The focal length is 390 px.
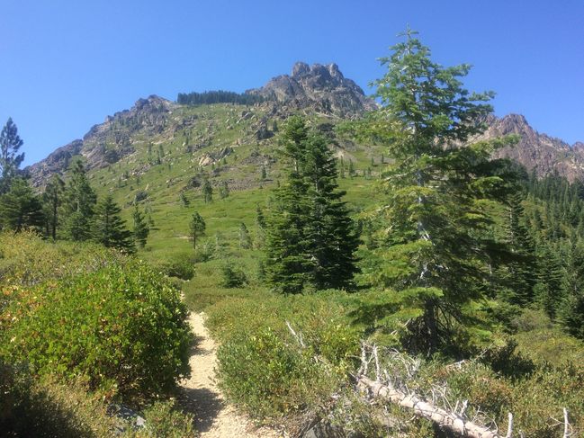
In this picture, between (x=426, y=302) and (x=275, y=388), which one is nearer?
(x=275, y=388)

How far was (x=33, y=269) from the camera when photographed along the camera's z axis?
44.2ft

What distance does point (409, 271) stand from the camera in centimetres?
869

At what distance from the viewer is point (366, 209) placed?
9.82m

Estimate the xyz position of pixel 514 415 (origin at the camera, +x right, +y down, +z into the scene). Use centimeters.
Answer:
(357, 315, 623)

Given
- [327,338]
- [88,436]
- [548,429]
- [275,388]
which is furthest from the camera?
[327,338]

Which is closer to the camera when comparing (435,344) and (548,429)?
(548,429)

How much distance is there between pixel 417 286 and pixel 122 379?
21.2ft

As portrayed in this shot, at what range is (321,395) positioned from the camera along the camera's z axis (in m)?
6.73

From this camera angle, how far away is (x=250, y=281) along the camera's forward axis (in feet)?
98.4

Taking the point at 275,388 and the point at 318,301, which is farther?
the point at 318,301

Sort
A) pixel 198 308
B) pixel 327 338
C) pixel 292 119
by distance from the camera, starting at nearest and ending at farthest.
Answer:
1. pixel 327 338
2. pixel 198 308
3. pixel 292 119

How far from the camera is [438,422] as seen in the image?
574 centimetres

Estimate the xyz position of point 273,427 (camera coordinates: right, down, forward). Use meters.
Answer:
(-0.37, 4.10, 7.62)

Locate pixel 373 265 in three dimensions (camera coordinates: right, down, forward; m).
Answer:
(1.98, 1.13, 9.39)

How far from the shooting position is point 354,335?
9.00 metres

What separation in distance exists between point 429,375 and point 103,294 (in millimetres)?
6817

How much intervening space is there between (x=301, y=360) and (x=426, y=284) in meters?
3.34

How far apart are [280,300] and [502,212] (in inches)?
1700

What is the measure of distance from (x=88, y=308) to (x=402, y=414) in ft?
20.3

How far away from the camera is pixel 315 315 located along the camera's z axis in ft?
37.4

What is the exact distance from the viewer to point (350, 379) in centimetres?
757

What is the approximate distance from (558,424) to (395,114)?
22.6ft
